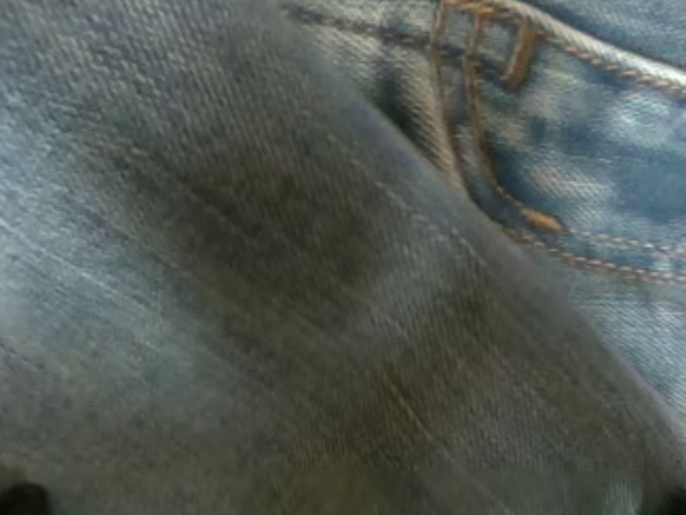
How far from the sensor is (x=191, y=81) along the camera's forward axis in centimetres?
8.6

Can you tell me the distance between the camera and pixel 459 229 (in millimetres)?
92

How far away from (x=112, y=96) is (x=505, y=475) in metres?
0.073

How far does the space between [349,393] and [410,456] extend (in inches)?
0.50

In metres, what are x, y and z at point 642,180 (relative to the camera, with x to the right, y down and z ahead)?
(0.043, -0.011, 0.098)

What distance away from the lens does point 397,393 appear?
9.4cm

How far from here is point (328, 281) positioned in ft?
0.303

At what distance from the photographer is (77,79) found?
8.6 centimetres

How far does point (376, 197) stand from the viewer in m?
0.089

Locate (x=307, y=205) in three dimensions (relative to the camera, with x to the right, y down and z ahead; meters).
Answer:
(-0.005, -0.007, 0.090)

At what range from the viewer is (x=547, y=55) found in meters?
0.094

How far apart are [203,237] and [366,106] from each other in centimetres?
2.7

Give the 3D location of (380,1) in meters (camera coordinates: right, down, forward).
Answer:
(0.005, -0.034, 0.092)

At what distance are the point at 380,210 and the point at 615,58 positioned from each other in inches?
1.55

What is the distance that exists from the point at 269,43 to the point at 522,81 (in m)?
0.035

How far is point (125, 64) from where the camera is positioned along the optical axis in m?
0.085

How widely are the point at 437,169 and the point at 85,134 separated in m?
0.046

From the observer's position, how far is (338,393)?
9.5 cm
